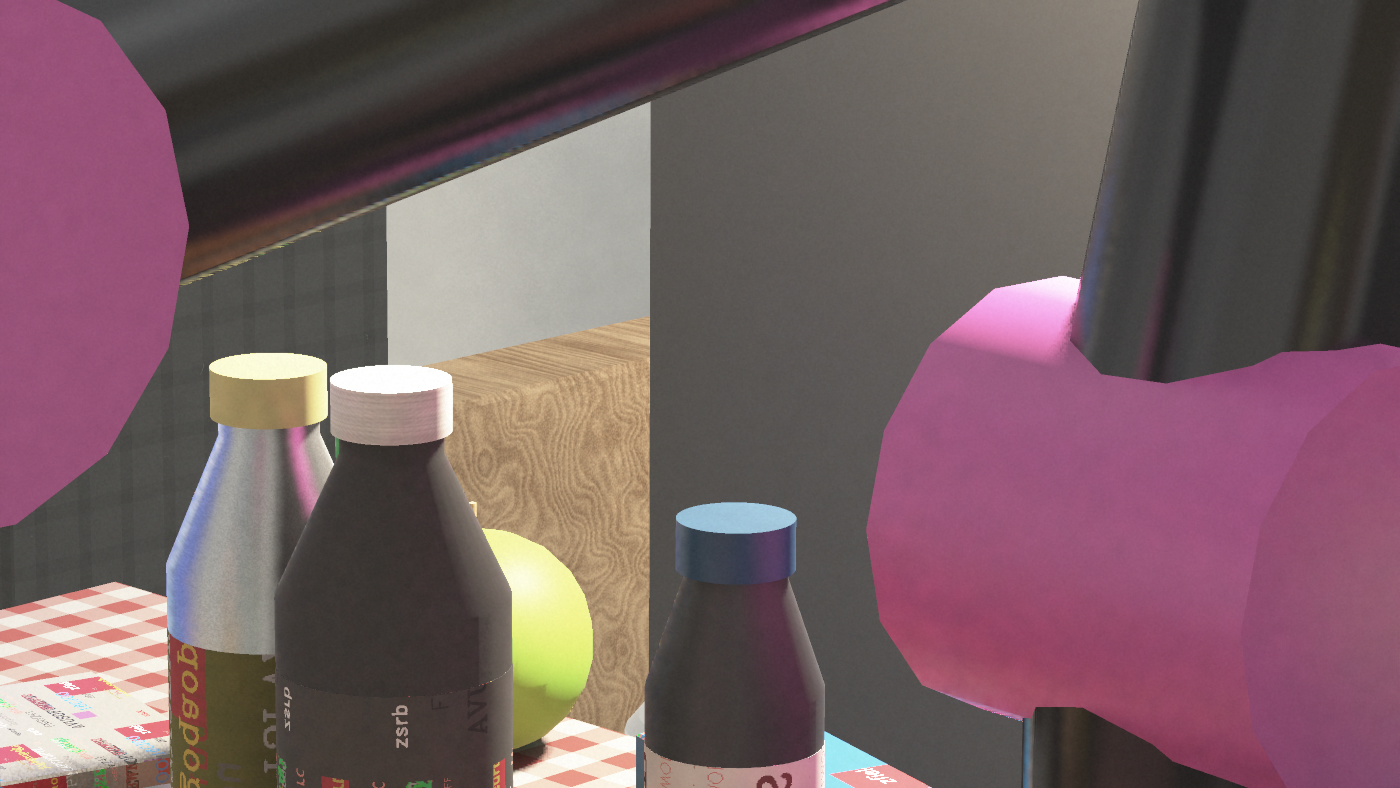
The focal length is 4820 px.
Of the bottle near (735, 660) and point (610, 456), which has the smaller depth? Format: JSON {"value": "bottle near (735, 660)"}
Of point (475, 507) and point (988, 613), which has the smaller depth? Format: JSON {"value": "point (988, 613)"}
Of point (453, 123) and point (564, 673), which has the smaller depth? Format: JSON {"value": "point (453, 123)"}
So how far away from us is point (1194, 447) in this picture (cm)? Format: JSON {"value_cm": 107.3}
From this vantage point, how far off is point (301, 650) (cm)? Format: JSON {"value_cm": 117.6}
